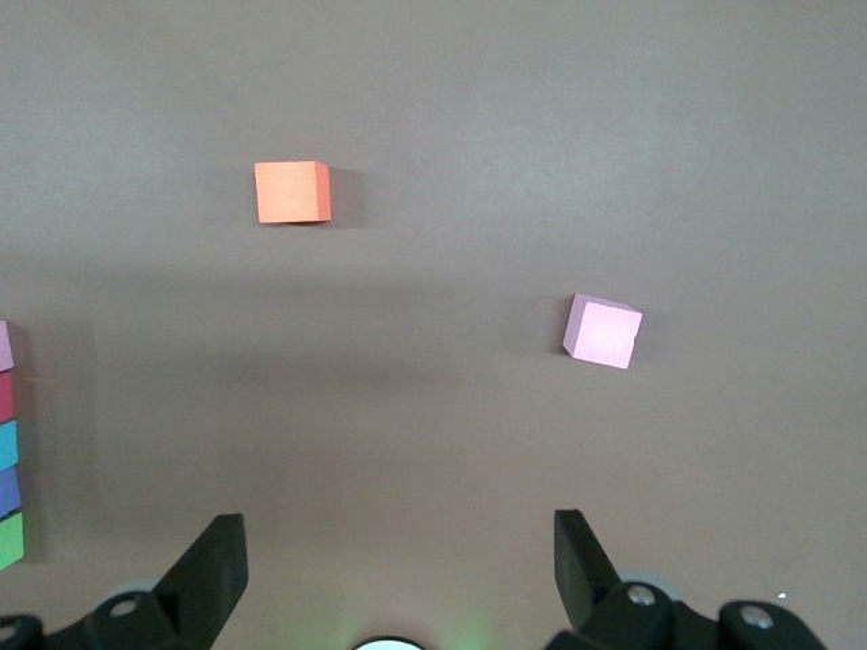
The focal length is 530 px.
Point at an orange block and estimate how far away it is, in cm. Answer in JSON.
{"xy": [293, 190], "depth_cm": 52.9}
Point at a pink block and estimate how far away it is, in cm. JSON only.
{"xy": [603, 325], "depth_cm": 54.3}
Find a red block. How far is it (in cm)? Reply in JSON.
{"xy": [7, 409], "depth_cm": 65.0}
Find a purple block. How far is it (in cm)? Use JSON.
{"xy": [7, 364], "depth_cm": 63.8}
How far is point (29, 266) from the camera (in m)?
0.618
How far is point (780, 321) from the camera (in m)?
0.592
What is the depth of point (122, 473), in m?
0.670
